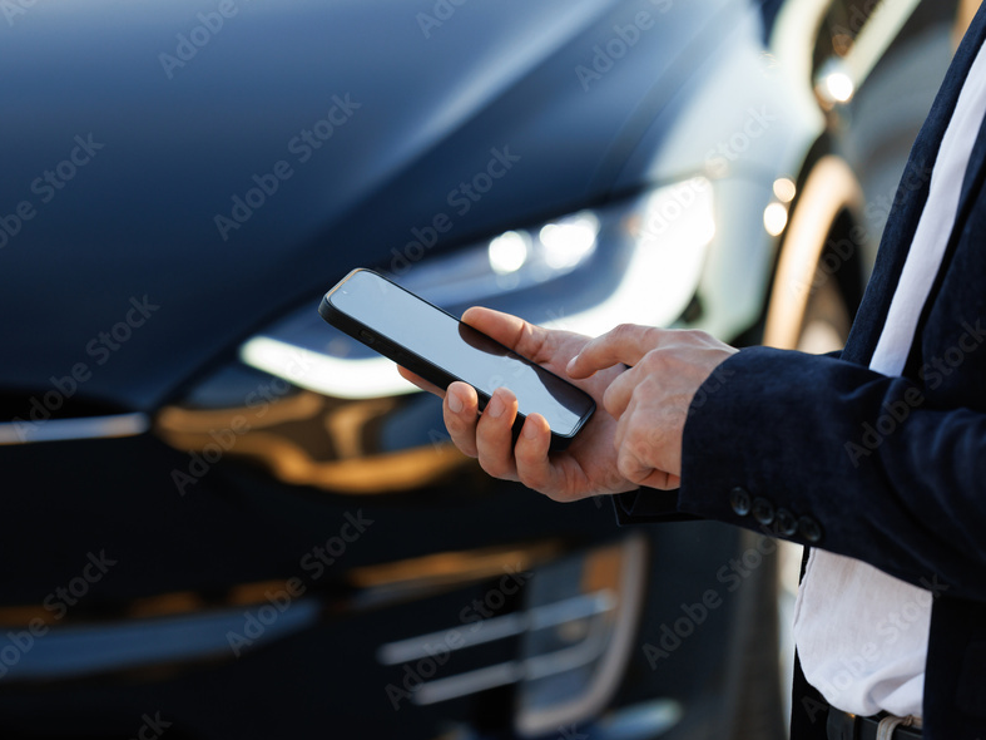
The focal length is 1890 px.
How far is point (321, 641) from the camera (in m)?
1.07
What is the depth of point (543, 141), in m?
1.15
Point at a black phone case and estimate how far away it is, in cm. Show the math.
Position in the image: (425, 364)
Endpoints: (320, 306), (575, 434)
Size in pixels = √((575 − 320)² + (434 − 306)²) = 285 px
Real size ≈ 14.2 cm
Depth = focal length × real size / size in pixels = 1890 × 14.2 / 285 = 94.2 cm
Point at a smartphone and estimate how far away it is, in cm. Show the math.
Position in the image: (450, 350)
Endpoints: (332, 290), (585, 420)
Size in pixels = √((585 − 332)² + (420 − 290)²) = 284 px
Real size ≈ 14.1 cm
Depth = focal length × real size / size in pixels = 1890 × 14.1 / 284 = 93.8 cm
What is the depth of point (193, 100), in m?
1.20
